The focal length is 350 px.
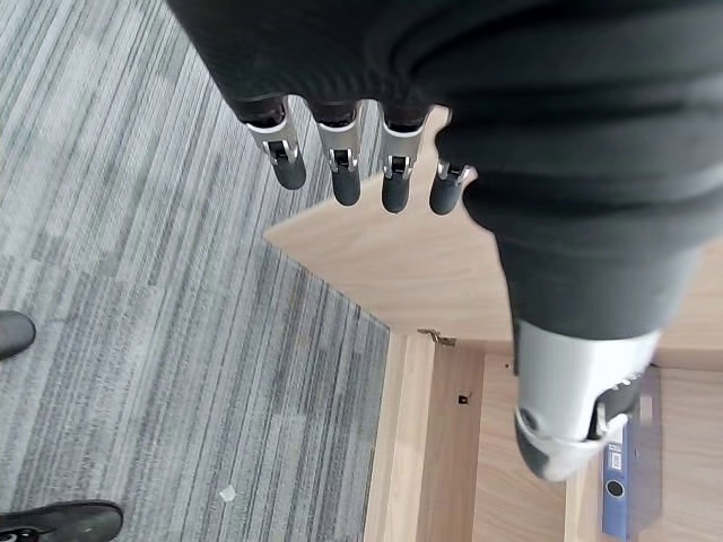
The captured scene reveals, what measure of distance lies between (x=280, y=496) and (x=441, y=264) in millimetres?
527

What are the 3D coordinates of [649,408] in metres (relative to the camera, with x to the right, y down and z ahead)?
(0.492, 0.208, 0.621)

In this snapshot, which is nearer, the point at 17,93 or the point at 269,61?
the point at 269,61

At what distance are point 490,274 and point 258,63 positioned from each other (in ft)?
1.413

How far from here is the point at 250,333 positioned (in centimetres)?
64.6

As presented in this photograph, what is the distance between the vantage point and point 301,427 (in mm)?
699

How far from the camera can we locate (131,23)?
57.1 centimetres

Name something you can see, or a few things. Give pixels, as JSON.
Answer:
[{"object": "cabinet door", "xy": [395, 254]}]

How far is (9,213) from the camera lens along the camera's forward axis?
0.462 m

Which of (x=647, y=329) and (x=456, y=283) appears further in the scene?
(x=456, y=283)

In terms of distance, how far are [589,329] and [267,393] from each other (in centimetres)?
66.6

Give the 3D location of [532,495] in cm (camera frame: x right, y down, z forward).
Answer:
(38.7, 48.5, 83.8)

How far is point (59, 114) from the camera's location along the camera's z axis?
50.2cm

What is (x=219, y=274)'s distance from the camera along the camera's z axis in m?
0.621

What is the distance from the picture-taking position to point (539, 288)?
2.47 inches

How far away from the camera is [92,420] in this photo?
0.492 meters

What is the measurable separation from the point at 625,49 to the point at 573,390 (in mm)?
57

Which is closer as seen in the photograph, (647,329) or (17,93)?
(647,329)
